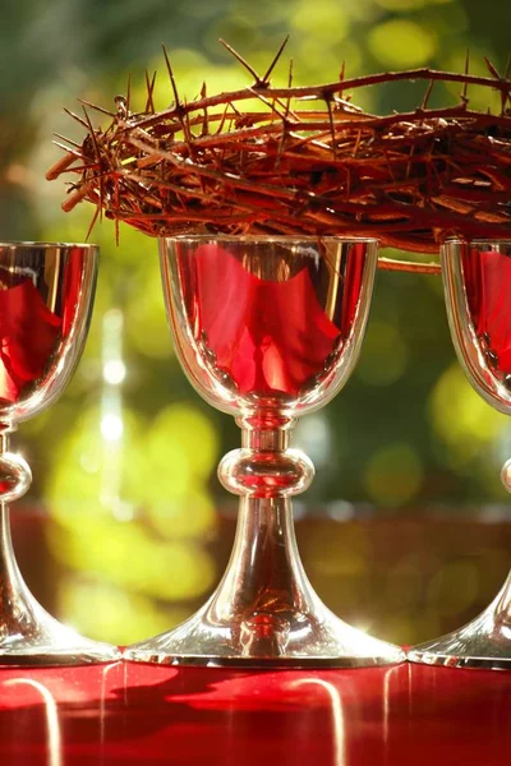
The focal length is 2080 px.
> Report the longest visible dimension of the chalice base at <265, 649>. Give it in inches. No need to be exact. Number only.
4
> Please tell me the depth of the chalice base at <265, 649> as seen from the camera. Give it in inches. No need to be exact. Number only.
33
